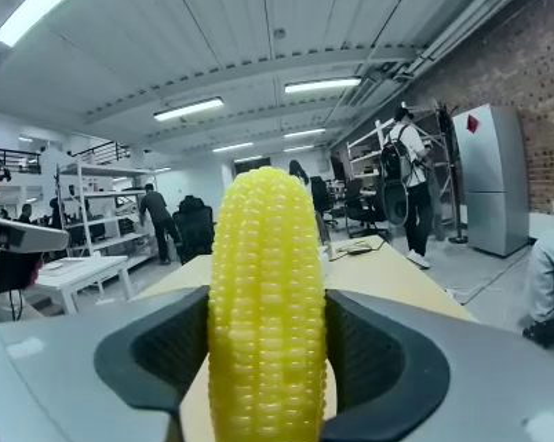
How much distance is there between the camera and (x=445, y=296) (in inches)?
16.82

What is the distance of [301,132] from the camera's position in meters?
4.616

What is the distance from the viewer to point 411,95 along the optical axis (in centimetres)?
286.5

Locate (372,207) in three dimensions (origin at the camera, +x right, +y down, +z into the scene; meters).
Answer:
(1.533, -0.191, 3.169)

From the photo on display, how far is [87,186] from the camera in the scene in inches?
94.80

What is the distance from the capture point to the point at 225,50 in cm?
196.0

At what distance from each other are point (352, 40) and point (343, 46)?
14.6 centimetres

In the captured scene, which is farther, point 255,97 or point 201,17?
point 255,97

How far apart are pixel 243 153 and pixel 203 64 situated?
2.912 meters

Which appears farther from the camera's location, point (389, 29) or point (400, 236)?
point (400, 236)

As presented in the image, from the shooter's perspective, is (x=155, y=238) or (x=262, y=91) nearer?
(x=262, y=91)

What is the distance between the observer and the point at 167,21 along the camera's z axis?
1284mm

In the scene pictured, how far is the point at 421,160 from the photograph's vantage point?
177.1 centimetres

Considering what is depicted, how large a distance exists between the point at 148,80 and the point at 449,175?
444.5 cm

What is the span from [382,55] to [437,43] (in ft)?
2.701

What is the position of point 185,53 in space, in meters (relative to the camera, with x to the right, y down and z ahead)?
(-1.093, -1.953, 1.837)

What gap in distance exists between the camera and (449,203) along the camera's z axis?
8.621 feet
